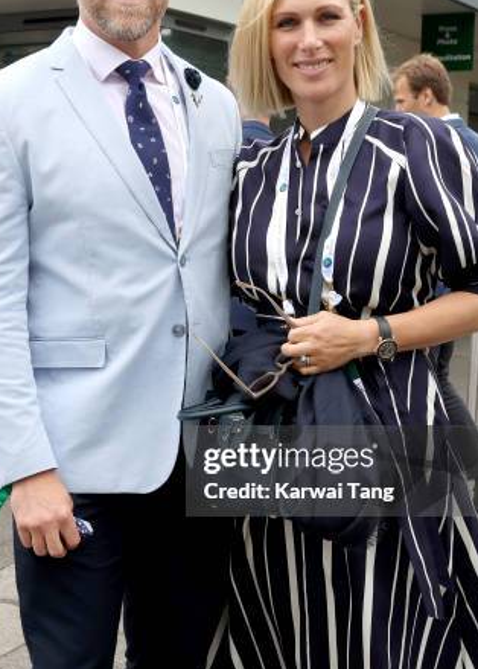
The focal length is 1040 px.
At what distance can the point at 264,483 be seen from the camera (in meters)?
2.08

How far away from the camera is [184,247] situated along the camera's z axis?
2100 mm

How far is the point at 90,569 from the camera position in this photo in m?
2.03

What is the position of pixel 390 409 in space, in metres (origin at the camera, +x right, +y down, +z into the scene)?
(0.30, 0.15, 2.08)

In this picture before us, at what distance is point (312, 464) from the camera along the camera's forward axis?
201 cm

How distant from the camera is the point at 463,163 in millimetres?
2021

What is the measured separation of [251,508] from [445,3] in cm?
1052

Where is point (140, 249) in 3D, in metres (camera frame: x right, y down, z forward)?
(-0.19, -0.17, 2.04)

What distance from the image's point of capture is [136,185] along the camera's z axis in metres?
2.03

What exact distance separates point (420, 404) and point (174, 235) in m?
0.61

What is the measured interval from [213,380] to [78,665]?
0.63m

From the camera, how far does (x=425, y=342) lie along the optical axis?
2.07 m

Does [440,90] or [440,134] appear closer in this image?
[440,134]

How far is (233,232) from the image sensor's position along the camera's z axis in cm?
221

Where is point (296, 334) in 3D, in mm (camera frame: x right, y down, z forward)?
(109, 0, 1985)

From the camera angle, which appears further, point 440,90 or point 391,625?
point 440,90

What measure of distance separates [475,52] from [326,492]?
14412 millimetres

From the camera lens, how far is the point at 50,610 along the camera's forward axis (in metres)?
2.02

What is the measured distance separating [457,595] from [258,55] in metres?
1.23

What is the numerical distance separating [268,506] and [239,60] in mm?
963
